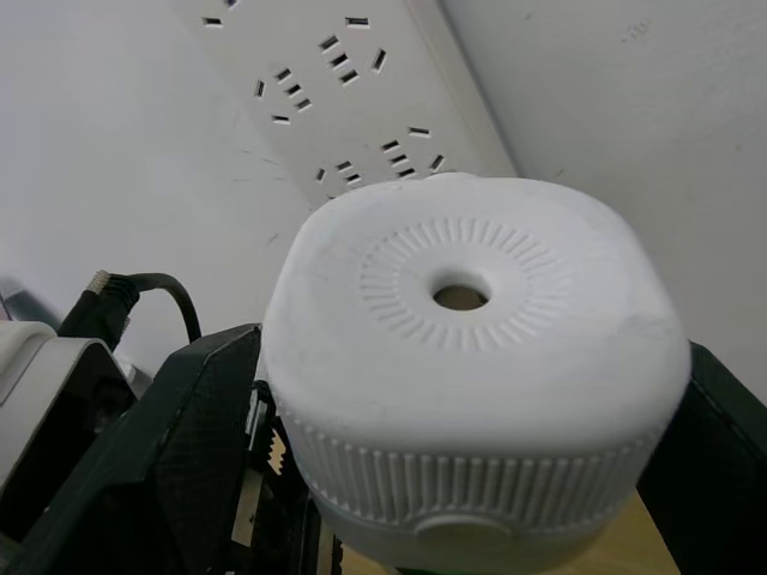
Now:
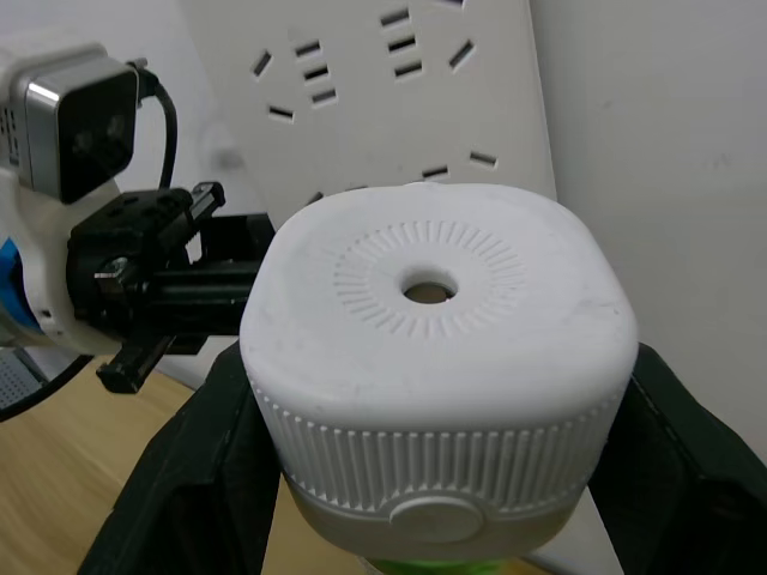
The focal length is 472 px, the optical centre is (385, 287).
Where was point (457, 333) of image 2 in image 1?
moved
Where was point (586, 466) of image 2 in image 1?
on the gripper
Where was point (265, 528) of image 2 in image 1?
on the gripper
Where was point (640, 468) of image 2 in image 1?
on the gripper
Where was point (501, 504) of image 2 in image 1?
on the gripper
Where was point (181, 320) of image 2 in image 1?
moved
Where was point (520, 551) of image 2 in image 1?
on the gripper
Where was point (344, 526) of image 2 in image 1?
on the gripper
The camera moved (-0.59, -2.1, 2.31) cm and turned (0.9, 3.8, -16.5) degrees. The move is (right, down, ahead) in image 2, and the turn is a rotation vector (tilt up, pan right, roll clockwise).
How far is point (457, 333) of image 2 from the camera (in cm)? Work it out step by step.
Same point in image 1: it moved, so can't triangulate
Depth by eye ≈ 6.4 cm
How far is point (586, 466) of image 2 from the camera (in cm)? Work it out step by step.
Same point in image 1: it moves with the camera, so can't triangulate
Depth by eye ≈ 6.9 cm
